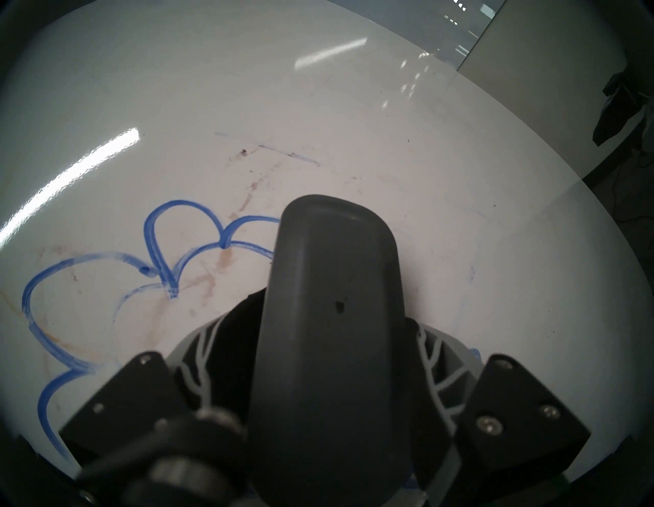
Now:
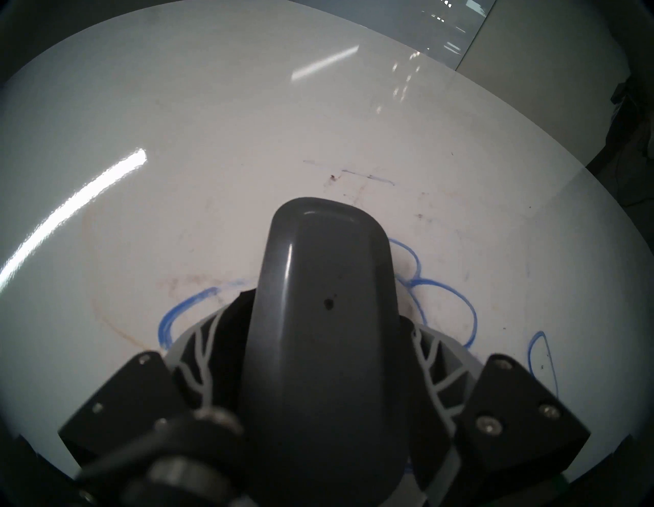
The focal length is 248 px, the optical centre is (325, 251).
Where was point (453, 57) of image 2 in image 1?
[459, 59]
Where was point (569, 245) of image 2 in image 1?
[548, 260]
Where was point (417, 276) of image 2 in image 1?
hidden
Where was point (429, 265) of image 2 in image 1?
hidden
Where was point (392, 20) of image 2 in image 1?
[404, 18]
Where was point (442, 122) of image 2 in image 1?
[417, 114]
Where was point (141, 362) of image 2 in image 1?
on the gripper
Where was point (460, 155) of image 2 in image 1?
[429, 149]
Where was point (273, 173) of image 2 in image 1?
[183, 148]
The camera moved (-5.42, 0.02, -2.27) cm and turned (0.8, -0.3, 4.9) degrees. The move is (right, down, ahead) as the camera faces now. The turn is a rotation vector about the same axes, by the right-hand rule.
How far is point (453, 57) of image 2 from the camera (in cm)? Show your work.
Same point in image 1: (459, 59)
Lens distortion: too large to triangulate
Depth by eye ≈ 136.0 cm
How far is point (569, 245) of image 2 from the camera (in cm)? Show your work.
Same point in image 1: (548, 260)
Lens distortion: too large to triangulate
Depth by eye ≈ 23.4 cm
